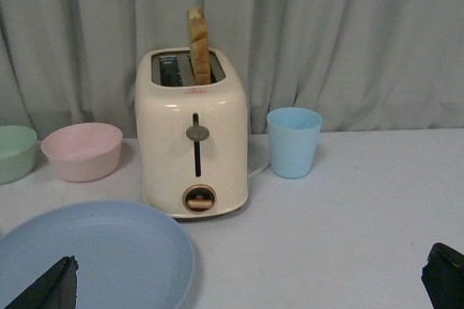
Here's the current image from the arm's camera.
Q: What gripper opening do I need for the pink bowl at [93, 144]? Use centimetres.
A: 11.5 cm.
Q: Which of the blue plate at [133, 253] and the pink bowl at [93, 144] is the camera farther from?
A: The pink bowl.
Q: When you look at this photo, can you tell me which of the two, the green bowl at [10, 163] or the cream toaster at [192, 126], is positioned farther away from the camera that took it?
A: The green bowl.
